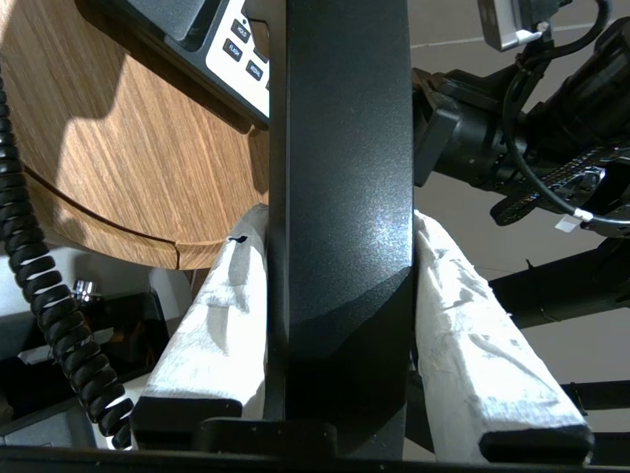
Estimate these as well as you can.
What's the as-the-crow-flies distance from the spot at (223, 105) to the spot at (331, 351)? Measure in centimeters.
Answer:
The Euclidean distance from the spot at (223, 105) to the spot at (331, 351) measures 26.6 cm.
What's the as-the-crow-flies distance from the spot at (466, 41) to the spot at (218, 141)? Measure in centimeters.
Answer:
The Euclidean distance from the spot at (466, 41) to the spot at (218, 141) measures 89.1 cm.
What's the as-the-crow-flies distance from the spot at (177, 140) to the spot at (130, 362)? Measure in centimeters.
Answer:
The Euclidean distance from the spot at (177, 140) to the spot at (130, 362) measures 49.5 cm.
Say which is more distant from the camera: the spot at (466, 41) or the spot at (331, 351).
Answer:
Of the spot at (466, 41) and the spot at (331, 351), the one with the larger depth is the spot at (466, 41).
Along the viewing direction, how far away is the spot at (65, 221)? Measure in centimeters.
Answer:
From the lens, the spot at (65, 221) is about 21.6 cm away.
